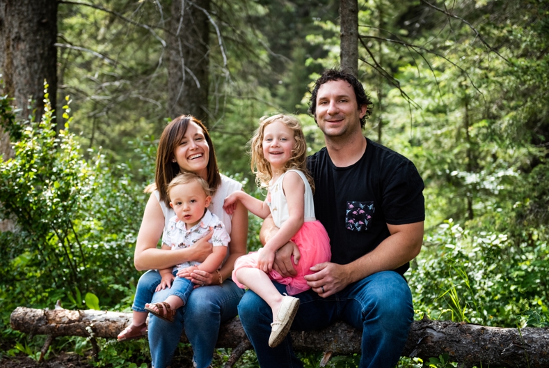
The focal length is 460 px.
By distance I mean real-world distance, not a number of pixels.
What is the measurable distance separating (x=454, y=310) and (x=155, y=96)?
6994 mm

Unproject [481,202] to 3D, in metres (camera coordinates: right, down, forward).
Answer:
(2.92, 0.26, 6.53)

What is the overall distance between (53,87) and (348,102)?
448cm

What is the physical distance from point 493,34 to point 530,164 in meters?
1.95

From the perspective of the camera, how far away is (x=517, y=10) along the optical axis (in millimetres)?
5831

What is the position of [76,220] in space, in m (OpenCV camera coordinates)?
(-1.82, 0.34, 4.27)

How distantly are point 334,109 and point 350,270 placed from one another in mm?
933

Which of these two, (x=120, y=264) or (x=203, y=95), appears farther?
(x=203, y=95)

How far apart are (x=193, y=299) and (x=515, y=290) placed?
2.85 metres

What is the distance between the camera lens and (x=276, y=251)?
2.60 metres

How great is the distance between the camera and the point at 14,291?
165 inches

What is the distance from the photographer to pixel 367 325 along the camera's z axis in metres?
2.37

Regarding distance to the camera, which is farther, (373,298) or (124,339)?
(124,339)

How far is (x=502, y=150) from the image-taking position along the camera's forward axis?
6.08m

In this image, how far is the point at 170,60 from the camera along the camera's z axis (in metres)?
6.99

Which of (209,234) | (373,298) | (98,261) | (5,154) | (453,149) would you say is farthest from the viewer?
(453,149)

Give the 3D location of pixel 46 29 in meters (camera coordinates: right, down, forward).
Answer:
(-2.84, -1.92, 5.75)

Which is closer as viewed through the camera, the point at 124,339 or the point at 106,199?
the point at 124,339

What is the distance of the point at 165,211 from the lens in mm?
3008

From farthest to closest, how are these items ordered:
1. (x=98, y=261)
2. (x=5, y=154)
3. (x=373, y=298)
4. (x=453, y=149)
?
(x=453, y=149) → (x=5, y=154) → (x=98, y=261) → (x=373, y=298)

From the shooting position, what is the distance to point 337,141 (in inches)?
110

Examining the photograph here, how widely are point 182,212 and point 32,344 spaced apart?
2.17 m

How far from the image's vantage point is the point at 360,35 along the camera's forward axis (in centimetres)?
390
